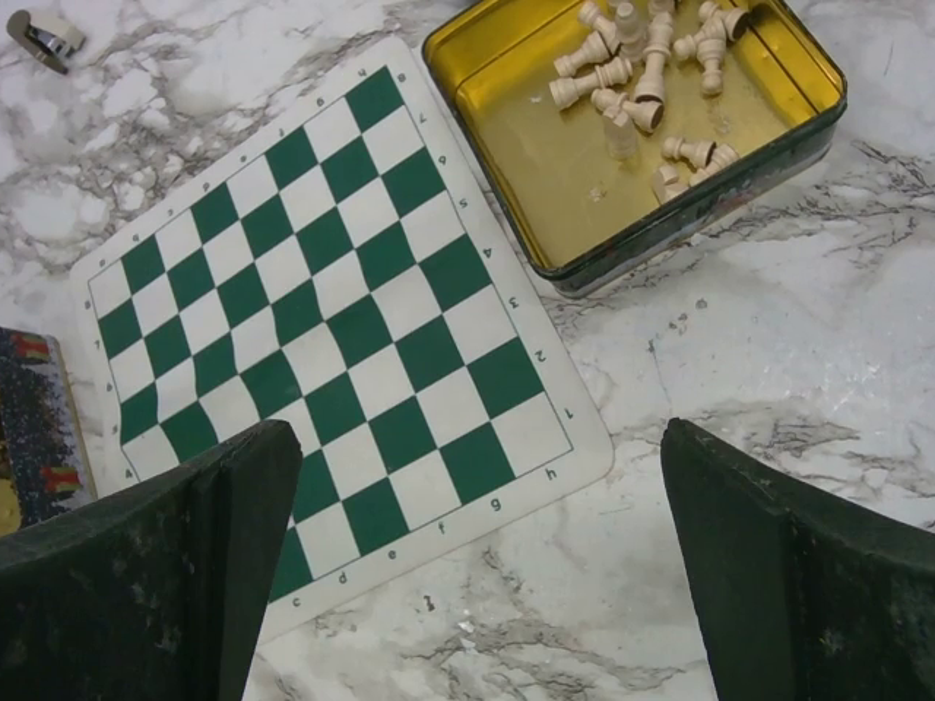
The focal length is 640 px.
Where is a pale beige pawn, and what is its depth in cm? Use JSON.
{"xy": [612, 73], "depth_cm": 36.8}
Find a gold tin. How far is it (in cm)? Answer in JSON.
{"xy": [592, 222], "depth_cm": 37.1}
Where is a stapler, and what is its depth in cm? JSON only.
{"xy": [46, 35], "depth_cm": 54.1}
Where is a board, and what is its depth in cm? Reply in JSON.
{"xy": [307, 298], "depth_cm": 43.0}
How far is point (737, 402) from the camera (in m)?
0.333
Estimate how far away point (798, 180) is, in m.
0.341
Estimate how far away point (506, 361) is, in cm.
37.7
